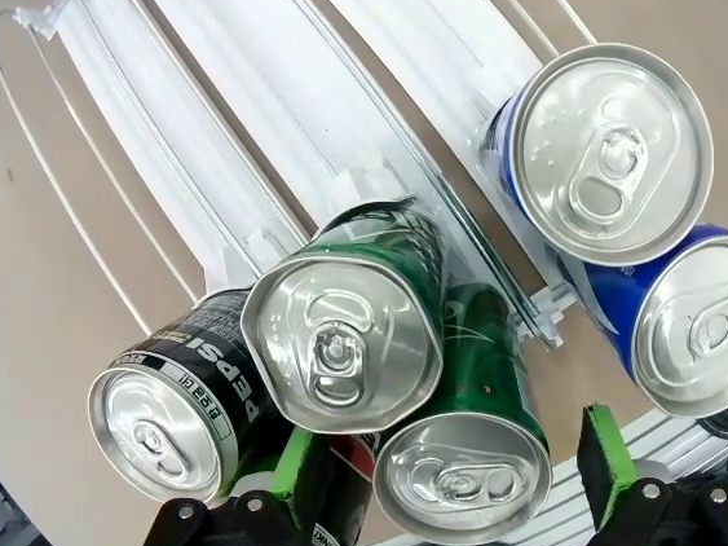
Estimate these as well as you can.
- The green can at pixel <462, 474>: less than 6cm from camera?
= No.
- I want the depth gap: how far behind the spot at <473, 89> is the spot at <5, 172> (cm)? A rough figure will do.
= 8
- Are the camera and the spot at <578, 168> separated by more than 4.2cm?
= Yes.
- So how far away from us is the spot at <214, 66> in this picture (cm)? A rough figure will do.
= 24
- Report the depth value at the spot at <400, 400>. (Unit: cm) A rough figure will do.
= 12
